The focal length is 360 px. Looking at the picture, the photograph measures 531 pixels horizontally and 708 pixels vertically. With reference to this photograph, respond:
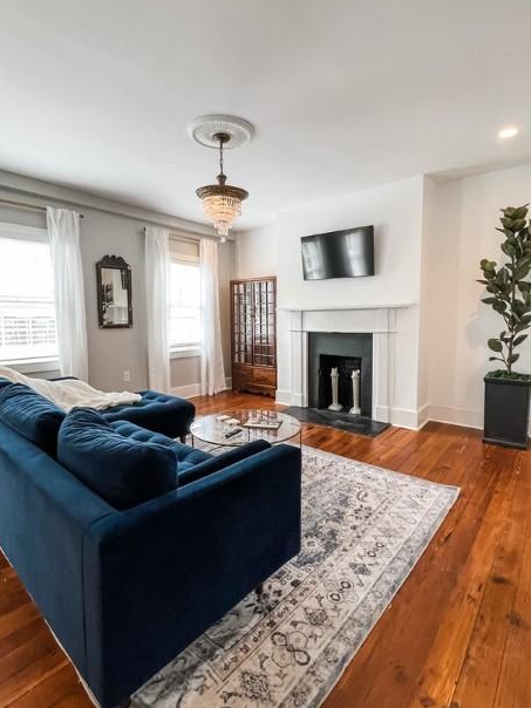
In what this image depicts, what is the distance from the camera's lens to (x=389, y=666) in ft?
4.34

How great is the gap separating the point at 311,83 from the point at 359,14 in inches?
20.5

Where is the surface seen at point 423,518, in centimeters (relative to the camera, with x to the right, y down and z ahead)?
(96, 99, 219)

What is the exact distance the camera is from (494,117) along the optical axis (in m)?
2.53

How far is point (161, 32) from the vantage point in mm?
1696

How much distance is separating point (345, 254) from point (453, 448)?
2.29 meters

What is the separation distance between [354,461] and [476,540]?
3.54 feet

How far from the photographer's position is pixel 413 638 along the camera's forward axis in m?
1.43

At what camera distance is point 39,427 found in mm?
1463

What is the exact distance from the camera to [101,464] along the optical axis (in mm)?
1154

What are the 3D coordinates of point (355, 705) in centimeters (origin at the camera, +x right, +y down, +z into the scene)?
(29, 114, 119)

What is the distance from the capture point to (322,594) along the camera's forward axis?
162cm

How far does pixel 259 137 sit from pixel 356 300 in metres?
2.11

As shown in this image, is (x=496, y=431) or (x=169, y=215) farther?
(x=169, y=215)

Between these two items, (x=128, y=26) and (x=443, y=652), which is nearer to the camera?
(x=443, y=652)

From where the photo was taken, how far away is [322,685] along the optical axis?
124 cm

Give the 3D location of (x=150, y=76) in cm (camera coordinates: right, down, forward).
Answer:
(-66, -160, 201)

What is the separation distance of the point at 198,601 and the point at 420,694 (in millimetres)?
801

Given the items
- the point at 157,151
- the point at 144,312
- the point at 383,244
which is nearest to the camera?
the point at 157,151

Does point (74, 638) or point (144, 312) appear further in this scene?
point (144, 312)

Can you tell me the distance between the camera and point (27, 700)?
47.1 inches

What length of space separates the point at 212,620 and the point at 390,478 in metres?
1.79

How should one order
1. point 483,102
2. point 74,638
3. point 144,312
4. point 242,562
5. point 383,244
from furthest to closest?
1. point 144,312
2. point 383,244
3. point 483,102
4. point 242,562
5. point 74,638
